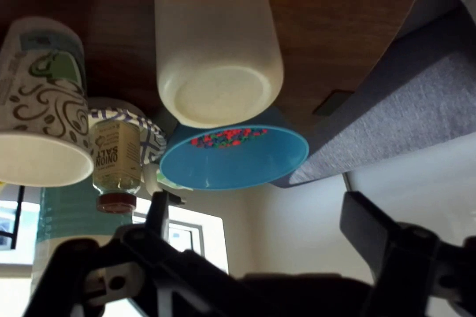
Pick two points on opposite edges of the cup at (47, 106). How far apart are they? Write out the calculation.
True size: about 13.2 cm
Edges: (13, 183), (78, 37)
Apparent size = sqrt((78 - 13)^2 + (183 - 37)^2) = 160 px
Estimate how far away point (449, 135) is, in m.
1.173
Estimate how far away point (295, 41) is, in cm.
30.6
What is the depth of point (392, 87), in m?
1.031
